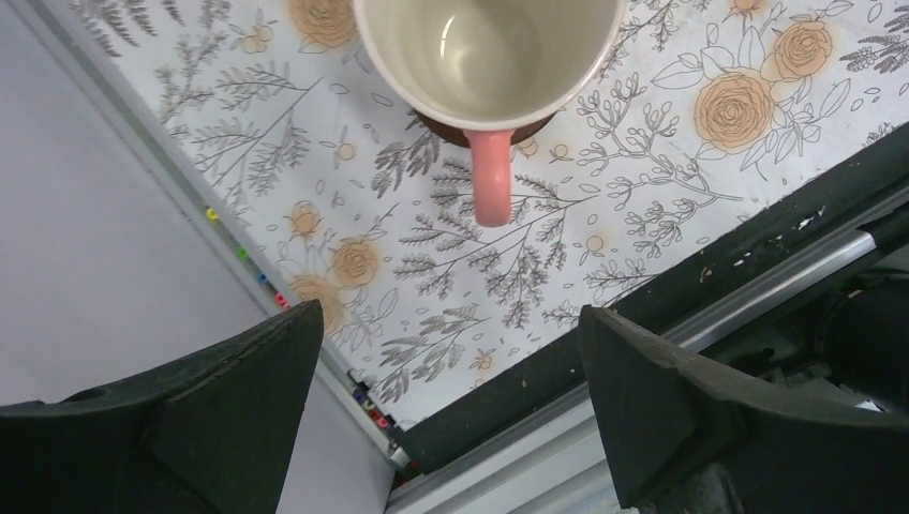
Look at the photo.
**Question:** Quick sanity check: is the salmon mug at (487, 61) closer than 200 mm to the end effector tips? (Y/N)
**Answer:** Y

